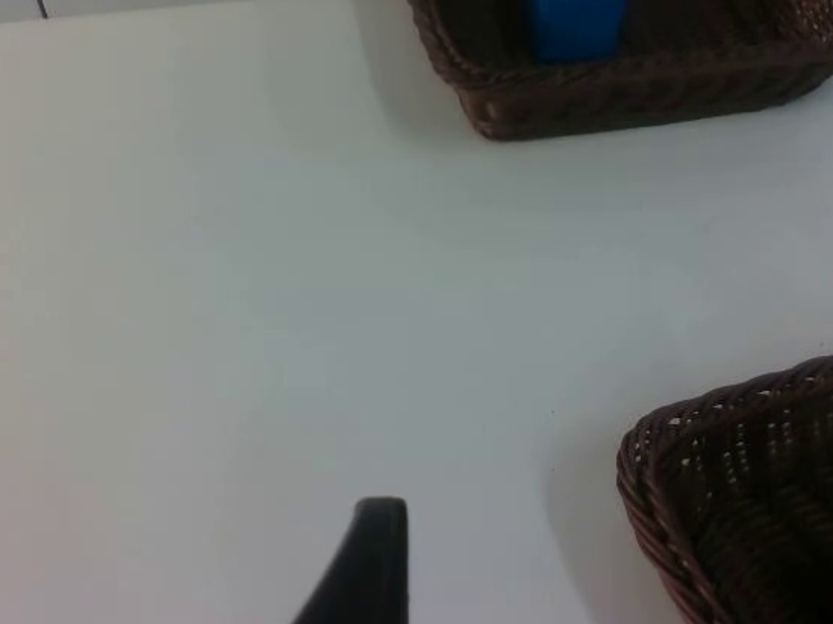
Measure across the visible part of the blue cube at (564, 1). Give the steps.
Real size ≈ 5.8 cm
Endpoints: (529, 1), (624, 1)
Size in pixels = 624 - 529 = 95 px
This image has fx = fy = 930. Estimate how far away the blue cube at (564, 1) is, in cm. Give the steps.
Distance from the camera = focal length * real size / size in pixels = 930 * 5.8 / 95 = 56.8 cm
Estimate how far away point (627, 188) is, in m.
0.570
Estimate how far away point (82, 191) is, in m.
0.562
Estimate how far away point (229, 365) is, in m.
0.492
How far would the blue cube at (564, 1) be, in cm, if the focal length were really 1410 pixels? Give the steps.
Distance from the camera = focal length * real size / size in pixels = 1410 * 5.8 / 95 = 86.1 cm
